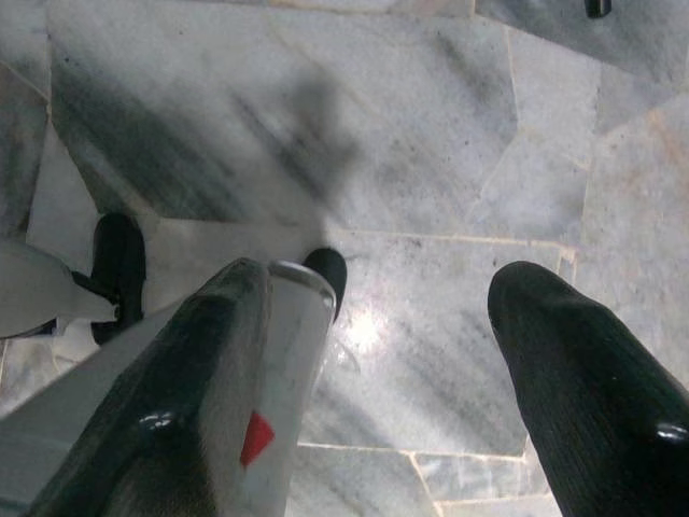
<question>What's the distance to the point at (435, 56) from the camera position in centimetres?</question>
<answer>61.6cm</answer>
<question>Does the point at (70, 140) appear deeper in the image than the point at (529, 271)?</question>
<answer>yes</answer>
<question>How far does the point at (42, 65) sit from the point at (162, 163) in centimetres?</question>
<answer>21.9cm</answer>
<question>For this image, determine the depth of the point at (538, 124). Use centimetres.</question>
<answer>62.0cm</answer>
